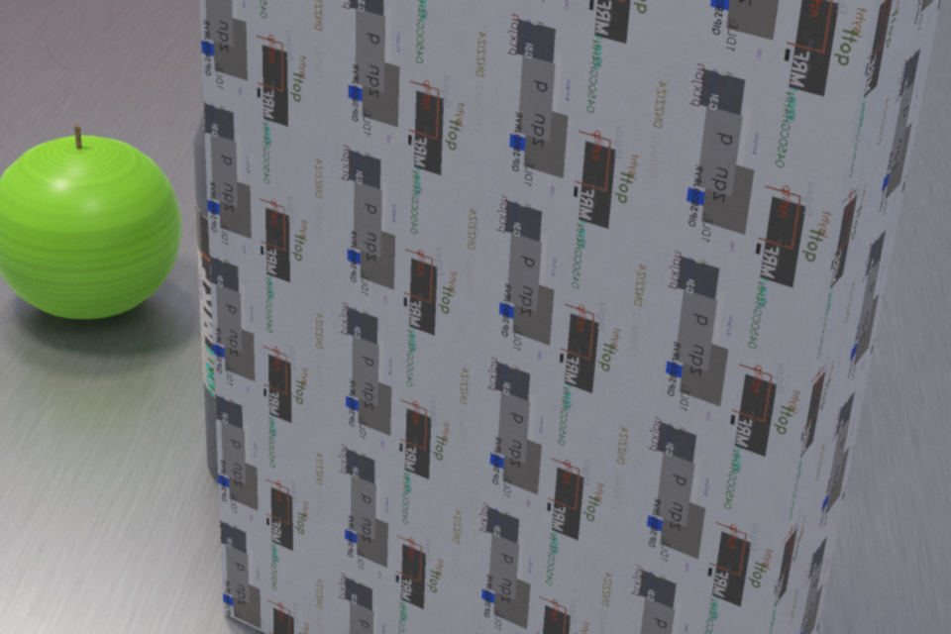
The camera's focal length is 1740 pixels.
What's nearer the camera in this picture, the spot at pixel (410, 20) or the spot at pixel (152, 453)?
spot at pixel (410, 20)
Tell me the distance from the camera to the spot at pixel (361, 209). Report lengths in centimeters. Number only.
48.8
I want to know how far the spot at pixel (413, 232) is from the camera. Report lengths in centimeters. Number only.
48.2
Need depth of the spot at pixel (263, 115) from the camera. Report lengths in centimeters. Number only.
49.3
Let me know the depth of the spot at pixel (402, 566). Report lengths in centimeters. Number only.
54.4
